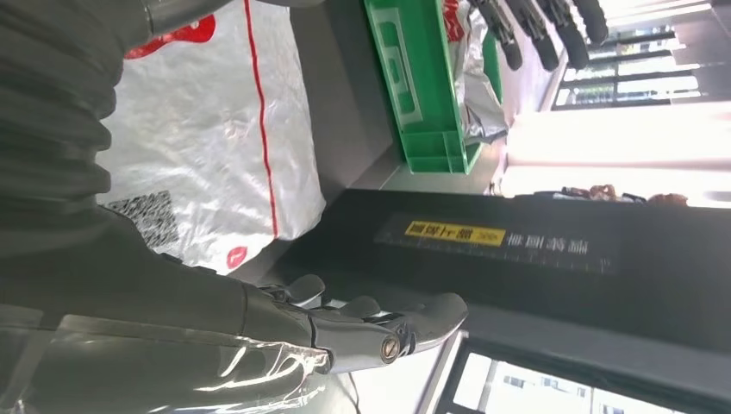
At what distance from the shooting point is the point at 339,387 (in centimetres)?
55.8
